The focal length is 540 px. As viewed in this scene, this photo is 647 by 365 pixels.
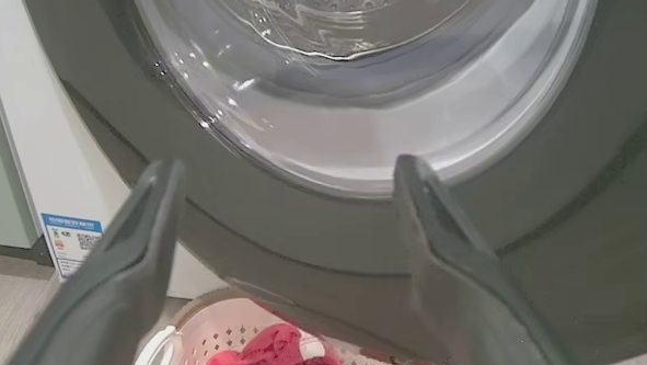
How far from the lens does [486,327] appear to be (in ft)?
0.24

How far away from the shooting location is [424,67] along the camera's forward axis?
0.44m

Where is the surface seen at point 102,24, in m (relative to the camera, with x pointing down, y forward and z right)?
(-0.119, 0.392, -0.169)

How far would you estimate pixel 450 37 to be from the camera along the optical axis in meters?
0.42

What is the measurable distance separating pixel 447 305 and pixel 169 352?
1.466ft

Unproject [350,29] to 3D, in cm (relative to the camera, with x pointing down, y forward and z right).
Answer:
(-12.6, 43.2, 2.2)

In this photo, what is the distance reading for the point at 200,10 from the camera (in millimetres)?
422

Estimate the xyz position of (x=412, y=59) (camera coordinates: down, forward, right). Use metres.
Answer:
(-0.101, 0.438, 0.073)

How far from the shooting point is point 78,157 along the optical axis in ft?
1.71

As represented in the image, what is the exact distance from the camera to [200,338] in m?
0.53

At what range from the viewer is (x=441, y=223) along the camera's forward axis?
8.7cm

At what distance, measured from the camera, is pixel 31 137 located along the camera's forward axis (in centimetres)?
50.9

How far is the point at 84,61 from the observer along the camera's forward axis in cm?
40.2

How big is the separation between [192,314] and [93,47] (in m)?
0.25
